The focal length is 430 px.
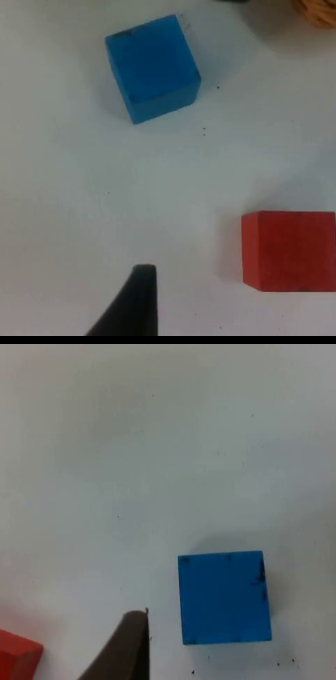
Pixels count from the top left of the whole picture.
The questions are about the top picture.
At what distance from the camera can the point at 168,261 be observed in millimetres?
308

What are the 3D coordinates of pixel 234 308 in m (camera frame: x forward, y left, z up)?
(0.303, -0.047, -0.099)

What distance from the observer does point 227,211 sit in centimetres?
31.4

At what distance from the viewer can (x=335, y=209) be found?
1.035 feet

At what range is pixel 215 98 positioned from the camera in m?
0.33

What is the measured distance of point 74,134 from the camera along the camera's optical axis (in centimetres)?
32.2

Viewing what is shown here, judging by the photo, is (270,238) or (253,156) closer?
(270,238)

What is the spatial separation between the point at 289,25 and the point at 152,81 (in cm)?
13.3

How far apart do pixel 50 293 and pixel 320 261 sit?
18.3cm

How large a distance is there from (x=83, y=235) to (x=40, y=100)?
10.6 cm

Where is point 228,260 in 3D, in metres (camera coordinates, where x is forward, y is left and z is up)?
(0.309, -0.044, -0.067)

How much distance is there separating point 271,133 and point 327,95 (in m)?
0.05

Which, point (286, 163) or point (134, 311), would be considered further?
point (286, 163)

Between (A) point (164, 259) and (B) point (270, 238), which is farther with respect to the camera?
(A) point (164, 259)

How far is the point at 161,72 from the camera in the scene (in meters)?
0.28

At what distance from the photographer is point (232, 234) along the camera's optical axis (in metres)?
0.31

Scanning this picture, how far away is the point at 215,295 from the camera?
0.30m
